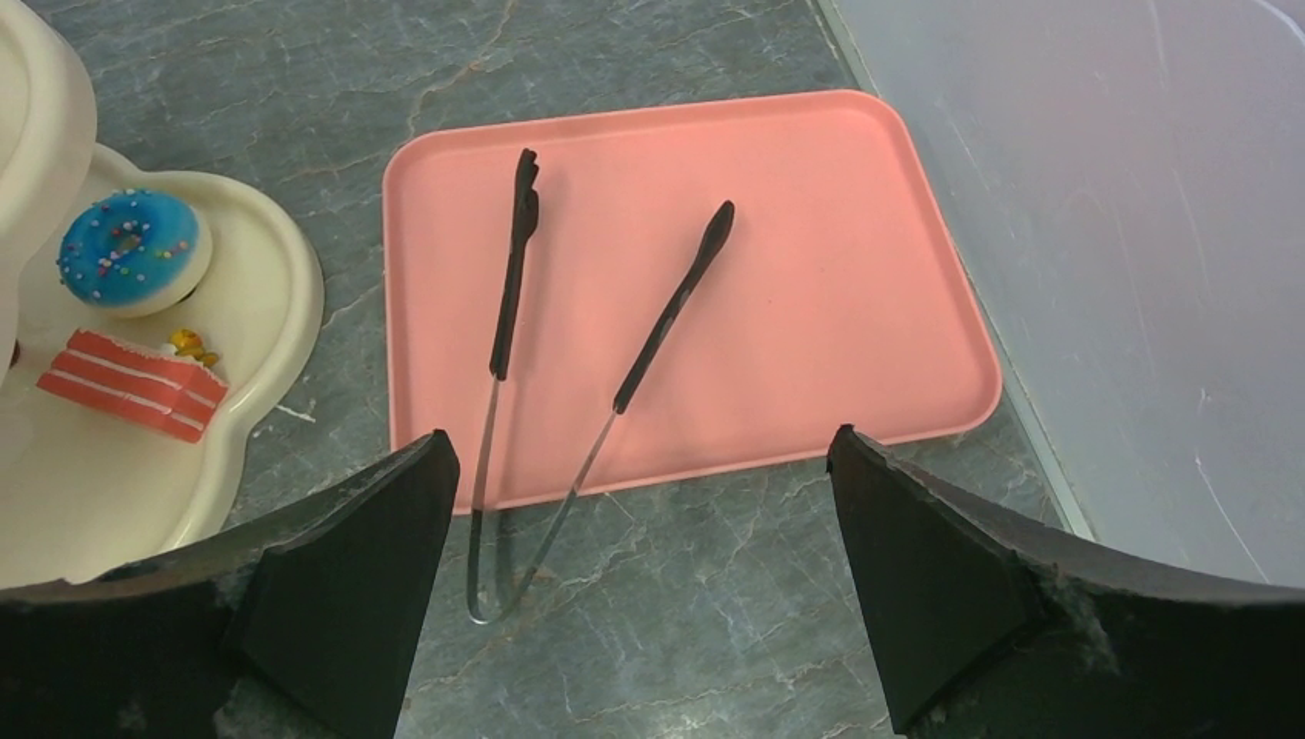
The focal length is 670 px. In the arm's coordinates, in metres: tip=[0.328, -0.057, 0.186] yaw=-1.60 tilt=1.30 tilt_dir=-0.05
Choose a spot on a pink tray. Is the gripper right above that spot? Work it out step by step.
Pink tray: pixel (827, 334)
Going straight down, the gripper lands at: (630, 557)
Offset right in the picture ≈ 0.104 m
Offset up in the picture ≈ 0.115 m
Picture right, in the arm's axes = (cos(yaw), sin(yaw)) = (cos(-1.60), sin(-1.60)) = (-0.029, -1.000)
Picture up, in the arm's axes = (-sin(yaw), cos(yaw)) = (1.000, -0.029)
Move = offset right · picture right + offset up · picture up = 0.104 · (-0.029, -1.000) + 0.115 · (1.000, -0.029) = (0.112, -0.107) m
Goal = tip + move = (0.328, -0.057) + (0.112, -0.107) = (0.440, -0.164) m
Length of the move = √(0.112² + (-0.107)²) = 0.155 m
Lined up (within 0.02 m)? 0.155 ≥ 0.02, so no
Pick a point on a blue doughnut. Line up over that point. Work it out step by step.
Blue doughnut: pixel (128, 247)
Going straight down, the gripper lands at: (630, 557)
Offset right in the picture ≈ -0.249 m
Offset up in the picture ≈ 0.143 m
Picture right, in the arm's axes = (cos(yaw), sin(yaw)) = (cos(-1.60), sin(-1.60)) = (-0.029, -1.000)
Picture up, in the arm's axes = (-sin(yaw), cos(yaw)) = (1.000, -0.029)
Move = offset right · picture right + offset up · picture up = -0.249 · (-0.029, -1.000) + 0.143 · (1.000, -0.029) = (0.150, 0.245) m
Goal = tip + move = (0.328, -0.057) + (0.150, 0.245) = (0.478, 0.188) m
Length of the move = √(0.150² + 0.245²) = 0.287 m
Lined up already (within 0.02 m)? 0.287 ≥ 0.02, so no
